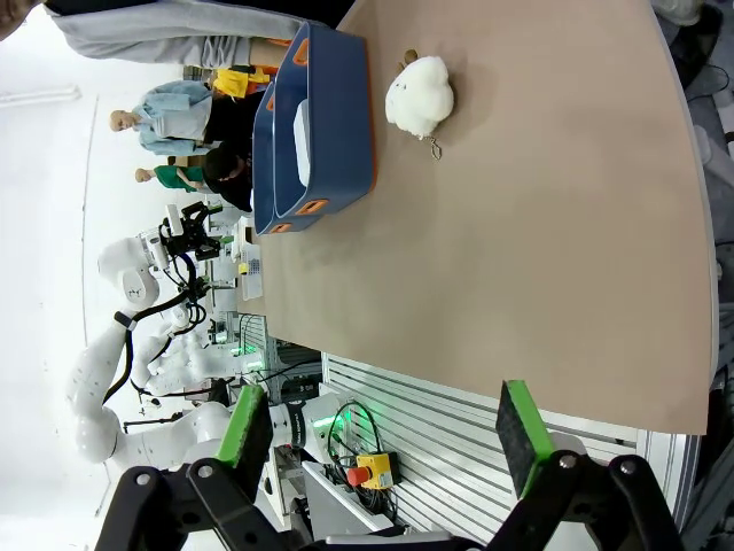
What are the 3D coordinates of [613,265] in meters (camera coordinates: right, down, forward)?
(0.163, -0.012, 0.243)

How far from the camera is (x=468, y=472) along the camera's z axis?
59.9cm

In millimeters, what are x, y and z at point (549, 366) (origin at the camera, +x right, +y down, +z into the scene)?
(140, 64, 295)

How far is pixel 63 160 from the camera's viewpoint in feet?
13.19

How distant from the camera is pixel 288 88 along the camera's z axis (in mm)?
678

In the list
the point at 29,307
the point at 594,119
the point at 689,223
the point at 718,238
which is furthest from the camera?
the point at 29,307

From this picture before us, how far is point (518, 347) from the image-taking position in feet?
1.06

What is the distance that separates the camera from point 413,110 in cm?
38.2

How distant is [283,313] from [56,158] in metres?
4.99

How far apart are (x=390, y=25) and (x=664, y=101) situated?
40.8 cm

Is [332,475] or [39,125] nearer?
[332,475]

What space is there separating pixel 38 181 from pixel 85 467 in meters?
3.56

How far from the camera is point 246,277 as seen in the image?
214.9cm

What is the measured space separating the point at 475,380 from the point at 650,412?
18.1 cm

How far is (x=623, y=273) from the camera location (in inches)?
9.26

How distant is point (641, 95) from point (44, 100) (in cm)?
611.8

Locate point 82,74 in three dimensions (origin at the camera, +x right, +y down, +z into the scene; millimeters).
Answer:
(-3550, -2603, 3804)

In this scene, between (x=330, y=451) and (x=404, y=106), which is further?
(x=330, y=451)

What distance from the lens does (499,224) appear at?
34.2 centimetres

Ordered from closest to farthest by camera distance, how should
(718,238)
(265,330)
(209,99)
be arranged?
(718,238)
(265,330)
(209,99)

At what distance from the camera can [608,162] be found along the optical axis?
239mm

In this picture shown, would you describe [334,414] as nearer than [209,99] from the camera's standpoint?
Yes

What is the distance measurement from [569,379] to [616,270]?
0.291 ft
